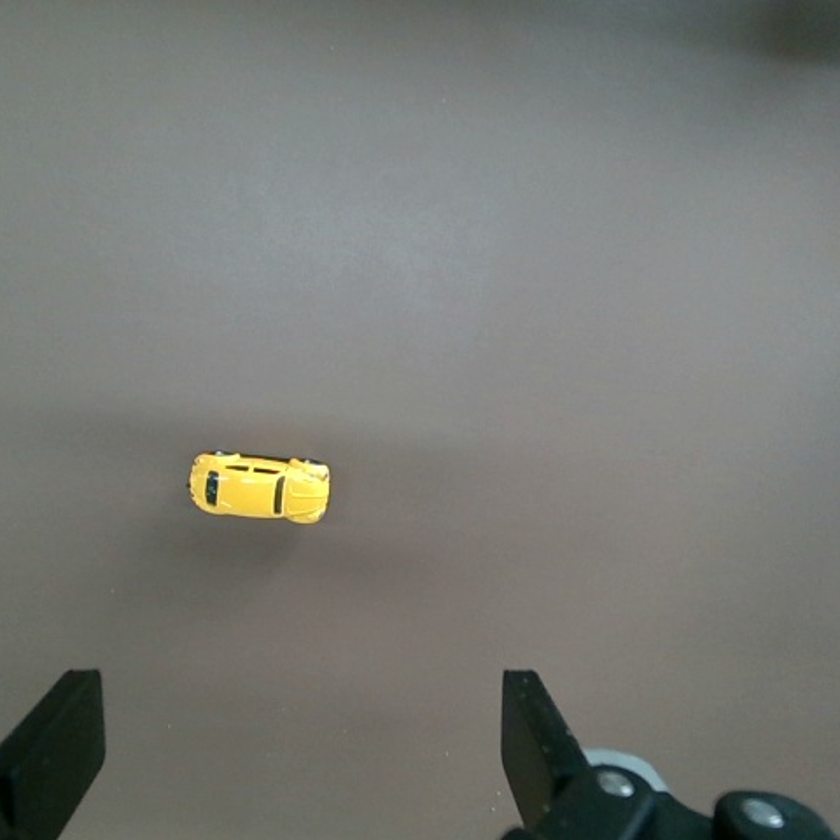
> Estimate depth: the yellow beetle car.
The camera sees the yellow beetle car at a depth of 50 centimeters.
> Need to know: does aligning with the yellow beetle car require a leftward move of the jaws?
Yes
